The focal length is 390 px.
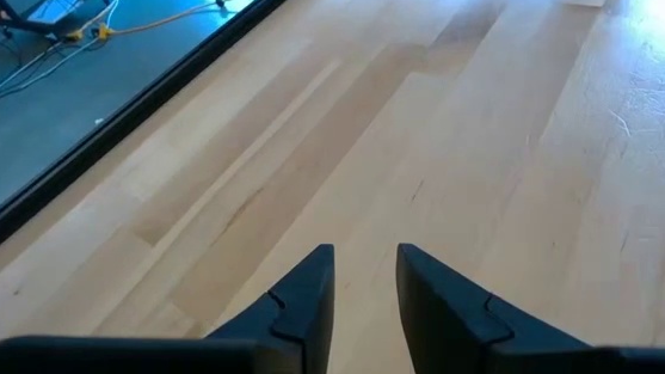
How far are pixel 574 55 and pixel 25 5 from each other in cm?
300.7

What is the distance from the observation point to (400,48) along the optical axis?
0.436m

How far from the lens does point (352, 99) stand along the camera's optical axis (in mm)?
396

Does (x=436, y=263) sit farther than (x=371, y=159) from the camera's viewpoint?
No

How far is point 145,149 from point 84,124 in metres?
1.666

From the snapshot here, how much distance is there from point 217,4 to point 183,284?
7.426 feet

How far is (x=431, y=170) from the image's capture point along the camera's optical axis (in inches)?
12.79

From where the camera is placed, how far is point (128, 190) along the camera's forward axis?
1.125 feet

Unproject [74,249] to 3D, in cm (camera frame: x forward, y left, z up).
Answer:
(30.3, 21.0, -5.0)

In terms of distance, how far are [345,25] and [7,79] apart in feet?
7.991

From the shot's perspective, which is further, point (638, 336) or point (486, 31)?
point (486, 31)

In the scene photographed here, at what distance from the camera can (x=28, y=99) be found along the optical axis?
1927 millimetres

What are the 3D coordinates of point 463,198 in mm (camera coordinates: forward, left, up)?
(303, -101, -9)

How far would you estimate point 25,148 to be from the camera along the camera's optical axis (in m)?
1.682

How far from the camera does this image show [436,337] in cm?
7.5

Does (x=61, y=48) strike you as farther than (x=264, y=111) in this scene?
Yes

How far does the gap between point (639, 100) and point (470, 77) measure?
0.455ft

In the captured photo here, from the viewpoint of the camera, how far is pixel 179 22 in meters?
2.168

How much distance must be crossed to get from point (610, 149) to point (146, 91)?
44.6 cm

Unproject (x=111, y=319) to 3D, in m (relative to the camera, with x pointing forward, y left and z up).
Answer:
(0.260, 0.154, -0.092)

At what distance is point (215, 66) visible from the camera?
1.526 feet

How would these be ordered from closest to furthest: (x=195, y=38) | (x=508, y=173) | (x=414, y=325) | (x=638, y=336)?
1. (x=414, y=325)
2. (x=638, y=336)
3. (x=508, y=173)
4. (x=195, y=38)

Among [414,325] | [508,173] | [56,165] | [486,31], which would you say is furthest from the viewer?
[486,31]
